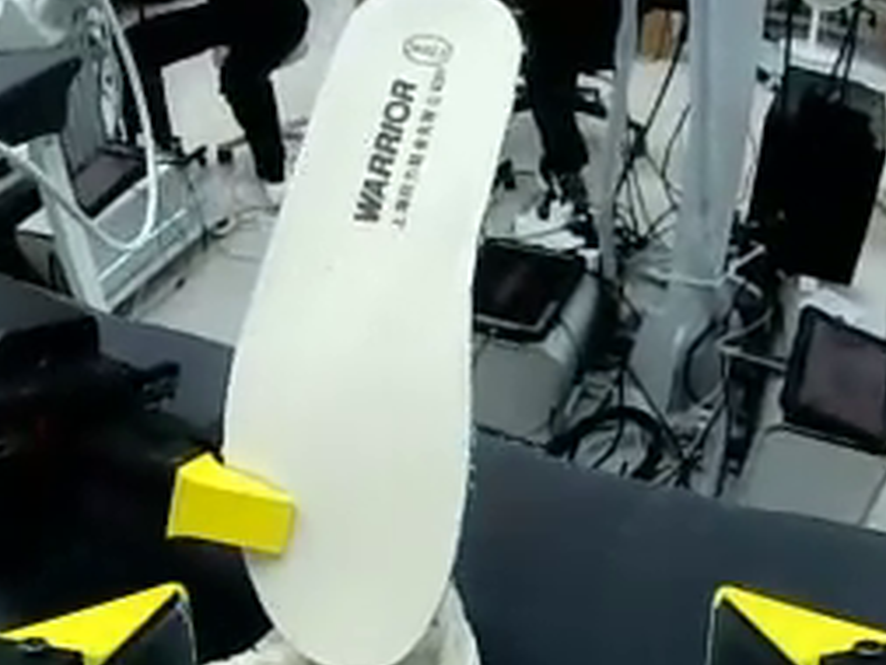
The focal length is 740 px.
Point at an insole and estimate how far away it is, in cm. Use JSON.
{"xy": [351, 372], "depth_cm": 23.7}
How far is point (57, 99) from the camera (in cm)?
124.0
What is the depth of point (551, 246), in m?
1.363
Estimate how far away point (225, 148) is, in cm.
260.9
